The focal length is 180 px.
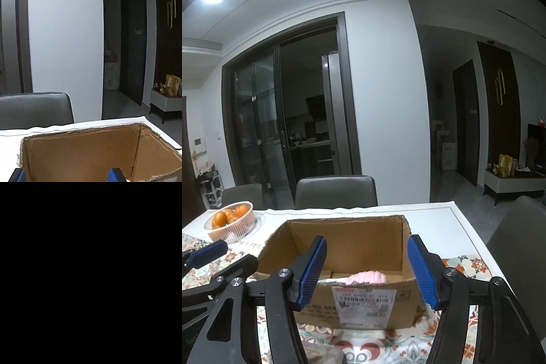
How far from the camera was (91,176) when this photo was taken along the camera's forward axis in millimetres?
339

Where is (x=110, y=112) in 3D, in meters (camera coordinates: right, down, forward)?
(0.296, 0.316, 2.695)

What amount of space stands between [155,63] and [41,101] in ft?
7.207

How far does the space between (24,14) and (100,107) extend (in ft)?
3.286

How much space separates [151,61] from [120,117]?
977 millimetres

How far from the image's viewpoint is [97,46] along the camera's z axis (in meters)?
1.443

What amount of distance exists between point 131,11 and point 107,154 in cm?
323.3

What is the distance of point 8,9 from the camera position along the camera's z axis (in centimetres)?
129.5

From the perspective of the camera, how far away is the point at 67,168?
0.315m

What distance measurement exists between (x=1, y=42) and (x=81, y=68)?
74.5cm

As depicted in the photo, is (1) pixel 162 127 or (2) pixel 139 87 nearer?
(1) pixel 162 127

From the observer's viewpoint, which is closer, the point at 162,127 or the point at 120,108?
the point at 162,127

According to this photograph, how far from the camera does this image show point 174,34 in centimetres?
243.7

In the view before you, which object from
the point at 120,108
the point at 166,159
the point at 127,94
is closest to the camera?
the point at 166,159

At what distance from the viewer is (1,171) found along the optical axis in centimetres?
38.4

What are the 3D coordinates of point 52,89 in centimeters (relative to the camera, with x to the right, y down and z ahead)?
(-30.6, -1.3, 142.9)

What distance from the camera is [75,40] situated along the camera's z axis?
138.2 cm

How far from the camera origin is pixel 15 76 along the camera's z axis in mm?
1429

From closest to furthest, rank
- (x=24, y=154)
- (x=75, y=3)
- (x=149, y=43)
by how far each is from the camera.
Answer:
(x=24, y=154), (x=75, y=3), (x=149, y=43)

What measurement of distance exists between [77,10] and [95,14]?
14.7 centimetres

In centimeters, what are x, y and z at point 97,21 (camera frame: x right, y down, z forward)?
(6.2, -56.2, 138.9)

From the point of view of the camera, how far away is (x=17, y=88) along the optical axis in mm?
1457

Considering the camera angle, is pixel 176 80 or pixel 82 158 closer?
pixel 82 158
